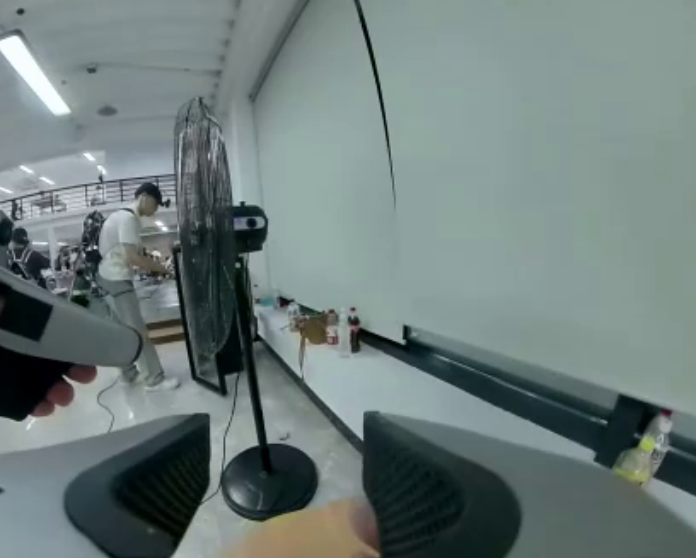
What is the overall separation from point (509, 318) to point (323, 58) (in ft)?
4.98

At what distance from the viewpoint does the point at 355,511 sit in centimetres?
41.0

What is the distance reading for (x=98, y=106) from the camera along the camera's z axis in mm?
1692

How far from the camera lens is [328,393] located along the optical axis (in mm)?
1295

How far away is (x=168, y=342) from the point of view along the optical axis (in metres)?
2.41

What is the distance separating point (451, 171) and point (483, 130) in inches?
6.25

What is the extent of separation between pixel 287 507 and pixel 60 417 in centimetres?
170.0

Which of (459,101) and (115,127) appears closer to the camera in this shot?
(459,101)

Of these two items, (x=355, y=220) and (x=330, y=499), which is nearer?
(x=330, y=499)

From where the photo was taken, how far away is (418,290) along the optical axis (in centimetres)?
98.4

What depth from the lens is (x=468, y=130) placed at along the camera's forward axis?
2.371 feet

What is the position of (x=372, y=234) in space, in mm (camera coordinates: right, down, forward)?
(113, -198, 1178)

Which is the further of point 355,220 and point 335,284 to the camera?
point 335,284

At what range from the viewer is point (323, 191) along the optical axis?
146.1cm

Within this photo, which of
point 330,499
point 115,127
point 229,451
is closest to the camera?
point 330,499

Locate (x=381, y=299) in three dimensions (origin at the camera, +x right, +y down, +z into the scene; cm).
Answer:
(15.1, 9.2, 119.1)

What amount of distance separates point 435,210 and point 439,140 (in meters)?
0.23

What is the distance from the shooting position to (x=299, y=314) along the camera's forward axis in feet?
5.34

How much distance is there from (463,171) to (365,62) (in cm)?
70.1

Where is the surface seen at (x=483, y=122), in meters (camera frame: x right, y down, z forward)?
(0.406, -0.440, 0.677)

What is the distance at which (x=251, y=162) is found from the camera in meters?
2.30

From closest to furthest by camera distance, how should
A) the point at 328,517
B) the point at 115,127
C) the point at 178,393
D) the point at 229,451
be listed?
the point at 328,517 → the point at 229,451 → the point at 178,393 → the point at 115,127

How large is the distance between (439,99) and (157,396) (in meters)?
2.27
